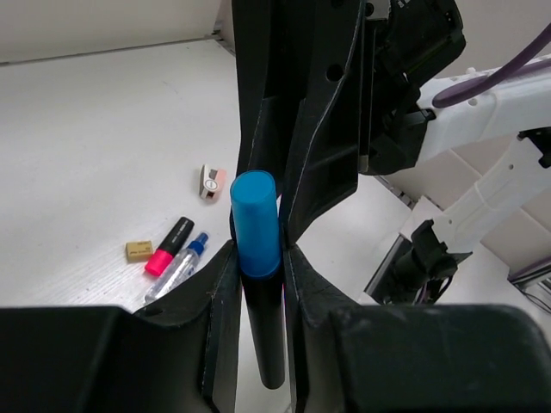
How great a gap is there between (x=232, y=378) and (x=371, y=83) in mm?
156

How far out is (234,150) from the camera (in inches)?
26.47

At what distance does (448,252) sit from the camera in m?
0.52

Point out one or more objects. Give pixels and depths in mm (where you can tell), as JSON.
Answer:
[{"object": "clear blue-capped pen", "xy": [177, 269]}, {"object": "cap", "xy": [255, 222], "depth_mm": 108}, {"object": "pink-ended marker", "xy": [170, 245], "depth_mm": 468}, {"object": "beige eraser", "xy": [139, 251], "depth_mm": 454}, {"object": "small pinkish block", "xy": [211, 181], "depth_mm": 560}]

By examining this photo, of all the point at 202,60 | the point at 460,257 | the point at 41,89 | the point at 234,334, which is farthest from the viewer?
the point at 202,60

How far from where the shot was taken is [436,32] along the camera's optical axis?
0.21 meters

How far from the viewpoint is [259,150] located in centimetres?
14.7

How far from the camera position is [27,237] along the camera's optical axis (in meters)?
0.42

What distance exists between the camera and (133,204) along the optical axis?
0.51 meters

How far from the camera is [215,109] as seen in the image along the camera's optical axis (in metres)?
0.72

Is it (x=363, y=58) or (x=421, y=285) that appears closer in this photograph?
(x=363, y=58)

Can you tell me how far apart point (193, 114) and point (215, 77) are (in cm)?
17.1

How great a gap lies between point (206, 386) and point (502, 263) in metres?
0.94

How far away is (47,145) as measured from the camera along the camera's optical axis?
505mm

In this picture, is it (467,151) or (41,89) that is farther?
(467,151)

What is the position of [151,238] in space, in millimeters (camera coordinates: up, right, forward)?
(-39, -182, 483)

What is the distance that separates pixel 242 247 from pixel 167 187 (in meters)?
0.47

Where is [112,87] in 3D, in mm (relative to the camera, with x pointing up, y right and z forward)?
(237, -315, 636)
